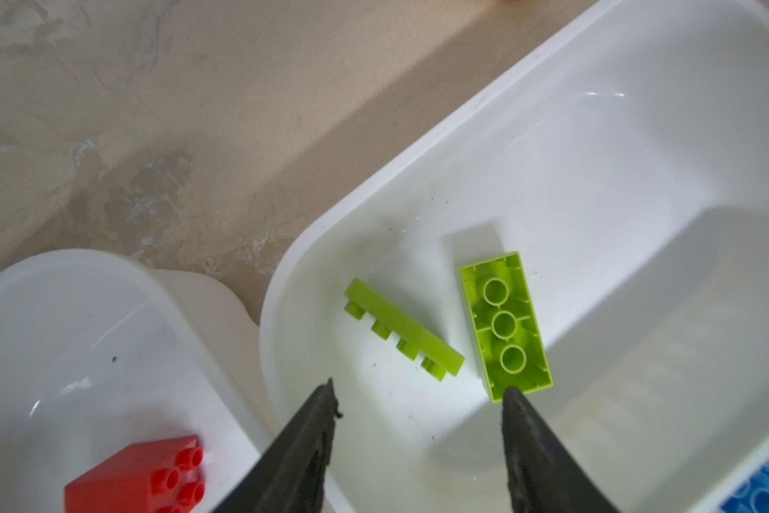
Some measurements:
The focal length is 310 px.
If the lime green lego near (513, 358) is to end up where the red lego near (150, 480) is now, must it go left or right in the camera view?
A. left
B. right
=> A. left
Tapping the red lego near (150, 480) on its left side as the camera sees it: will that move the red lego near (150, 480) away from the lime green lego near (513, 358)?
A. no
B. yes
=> A. no
